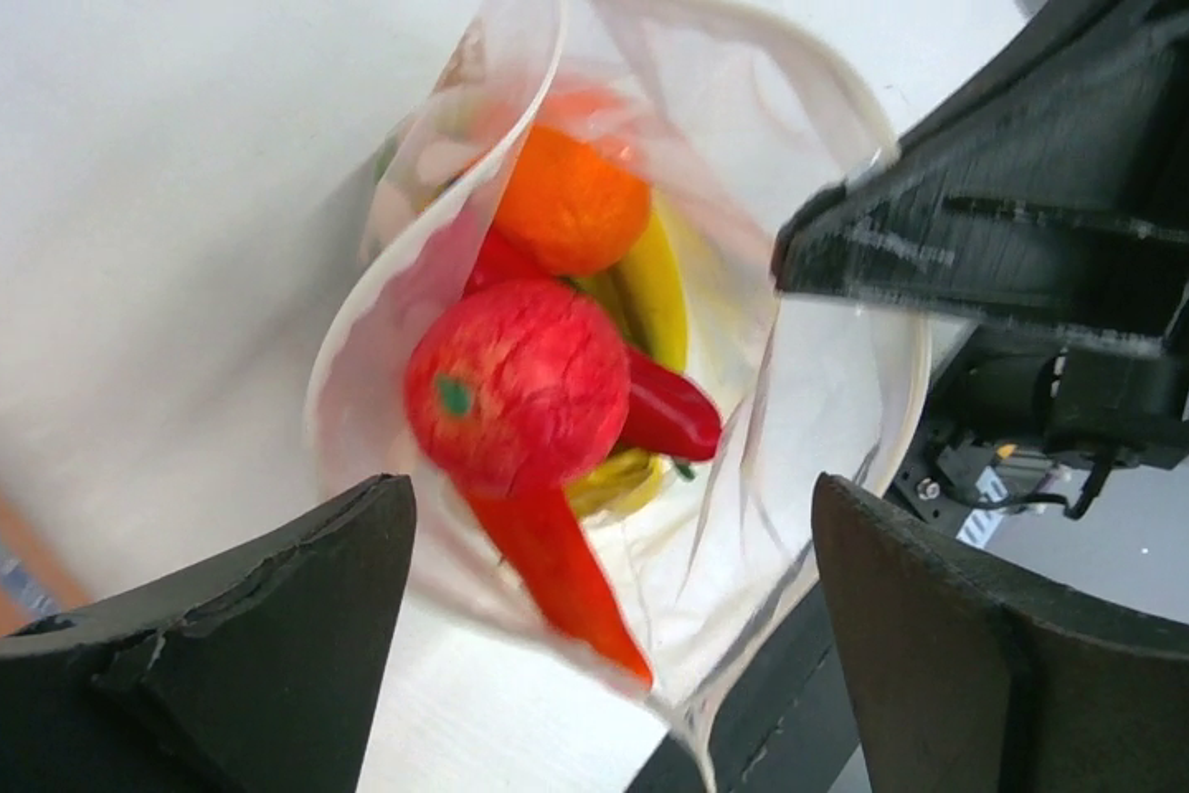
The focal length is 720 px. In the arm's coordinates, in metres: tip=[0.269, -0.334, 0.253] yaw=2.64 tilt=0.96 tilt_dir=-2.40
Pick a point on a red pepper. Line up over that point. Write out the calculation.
Red pepper: pixel (674, 420)
Where the gripper would land: (525, 478)
Error right in the picture ≈ 0.065 m
Error up in the picture ≈ 0.016 m
Picture right, in the arm's axes = (cos(yaw), sin(yaw)) = (cos(2.64), sin(2.64)) = (-0.877, 0.481)
Picture up, in the arm's axes = (-sin(yaw), cos(yaw)) = (-0.481, -0.877)
Move = error right · picture right + error up · picture up = 0.065 · (-0.877, 0.481) + 0.016 · (-0.481, -0.877) = (-0.065, 0.017) m
New position = tip + move = (0.269, -0.334) + (-0.065, 0.017) = (0.204, -0.317) m
Distance to move = √((-0.065)² + 0.017²) = 0.067 m
Lined up before the move (within 0.02 m)? 0.067 ≥ 0.02, so no
